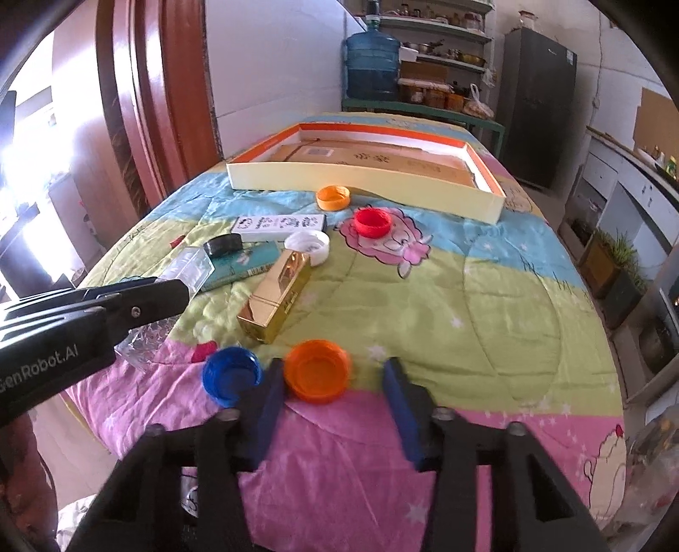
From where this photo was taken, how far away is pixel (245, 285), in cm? 17 cm
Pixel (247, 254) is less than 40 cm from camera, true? yes
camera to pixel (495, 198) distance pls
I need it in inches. 8 in
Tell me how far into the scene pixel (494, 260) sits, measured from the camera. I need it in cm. 18 cm
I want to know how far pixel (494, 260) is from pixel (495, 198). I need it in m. 0.07 m
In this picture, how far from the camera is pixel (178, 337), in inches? 5 in
